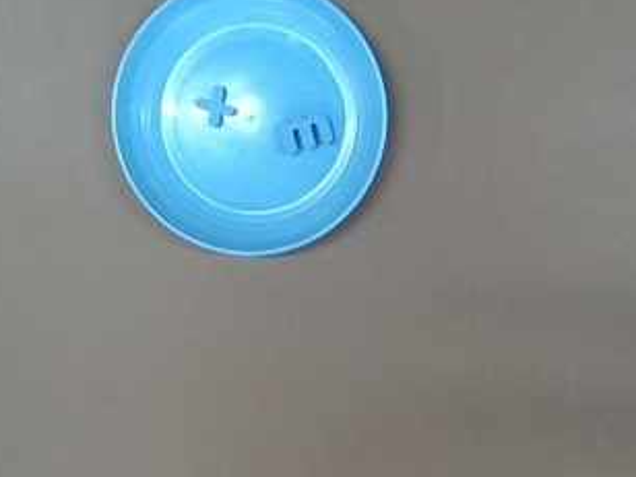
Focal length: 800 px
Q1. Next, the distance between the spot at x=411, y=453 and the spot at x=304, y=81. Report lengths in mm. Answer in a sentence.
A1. As the crow flies, the spot at x=411, y=453 to the spot at x=304, y=81 is 298 millimetres.

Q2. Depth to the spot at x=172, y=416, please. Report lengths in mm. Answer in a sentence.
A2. From where the picture was taken, the spot at x=172, y=416 is about 631 millimetres away.

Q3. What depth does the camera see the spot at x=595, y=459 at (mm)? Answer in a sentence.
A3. The spot at x=595, y=459 appears at a camera distance of 615 millimetres.

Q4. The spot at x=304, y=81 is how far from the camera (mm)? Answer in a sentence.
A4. The range from the camera to the spot at x=304, y=81 is 599 millimetres.

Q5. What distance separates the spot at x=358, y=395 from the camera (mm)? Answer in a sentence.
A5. The z-distance from the camera to the spot at x=358, y=395 is 621 millimetres.

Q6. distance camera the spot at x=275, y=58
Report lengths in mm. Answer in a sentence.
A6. Seen from the camera, the spot at x=275, y=58 lies at a depth of 599 millimetres.

